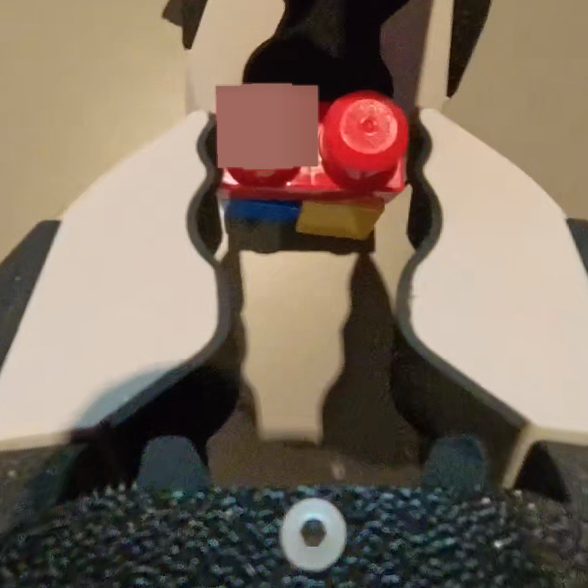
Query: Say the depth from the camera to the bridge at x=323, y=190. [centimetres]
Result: 16.7 centimetres or so.
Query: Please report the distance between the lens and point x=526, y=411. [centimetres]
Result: That's 6.9 centimetres.
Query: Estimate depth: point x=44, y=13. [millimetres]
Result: Maybe 236 millimetres.
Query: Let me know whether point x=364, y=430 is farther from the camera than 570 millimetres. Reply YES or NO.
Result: NO
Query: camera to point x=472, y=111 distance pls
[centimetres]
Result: 24.8 centimetres or so.
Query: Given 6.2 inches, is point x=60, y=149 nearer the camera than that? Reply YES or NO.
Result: NO
